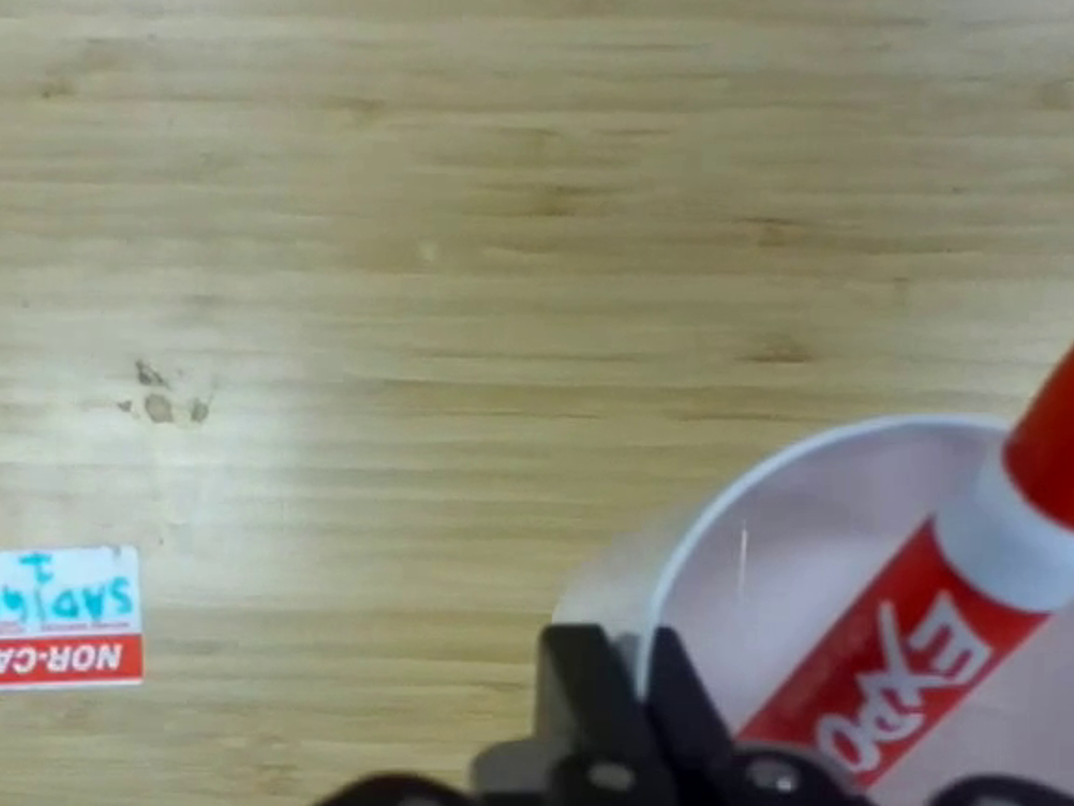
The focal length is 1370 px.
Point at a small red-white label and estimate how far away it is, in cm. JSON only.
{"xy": [49, 616], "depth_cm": 37.7}
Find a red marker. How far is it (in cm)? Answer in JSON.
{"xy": [933, 622], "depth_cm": 15.4}
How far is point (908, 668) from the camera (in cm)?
16.0
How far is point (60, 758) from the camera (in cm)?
37.6
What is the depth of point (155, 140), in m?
0.380
